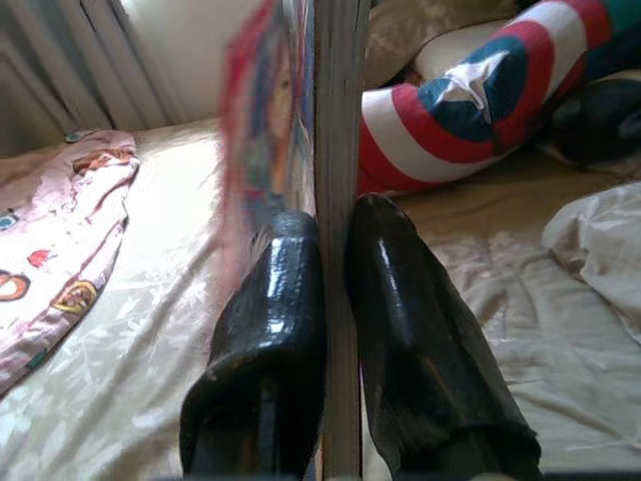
[request] I need to know which is nearer the camera, the spot at <563, 384> or the spot at <16, 326>.
A. the spot at <16, 326>
B. the spot at <563, 384>
[reply] B
[request] So how far away from us is the spot at <53, 170> in this picture?
A. 107 cm
B. 29 cm
C. 15 cm
D. 56 cm
[reply] A
[request] Could you estimate how far the spot at <535, 254> is from the camera?
A. 60 cm
B. 117 cm
C. 227 cm
D. 440 cm
[reply] A
[request] Find the depth of the spot at <321, 20>.
A. 11 cm
B. 7 cm
[reply] B
[request] Along the viewing direction, how far away is the spot at <535, 384>?
A. 92 cm
B. 196 cm
C. 43 cm
[reply] C
[request] Where along the depth axis is the spot at <577, 311>, counting from the camera?
A. 95 cm
B. 51 cm
[reply] B
